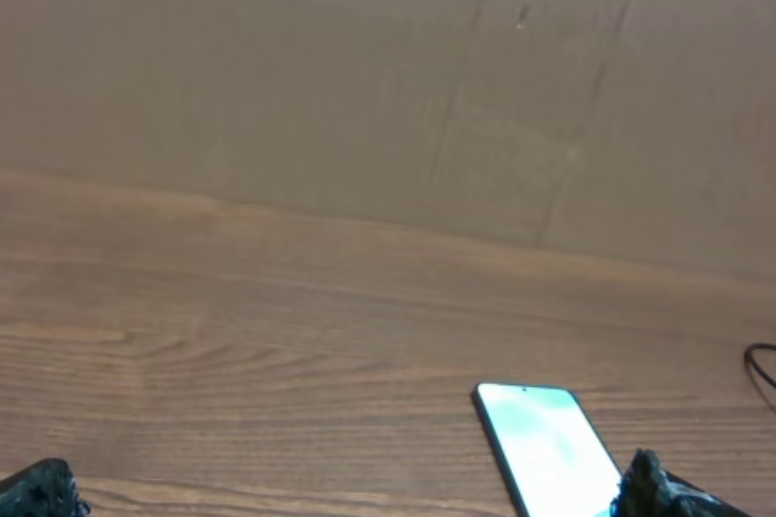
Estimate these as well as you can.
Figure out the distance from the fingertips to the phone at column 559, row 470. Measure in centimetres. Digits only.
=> 28.2
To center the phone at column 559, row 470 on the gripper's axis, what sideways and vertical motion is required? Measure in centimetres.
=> 12.1 to the right; 17.3 down
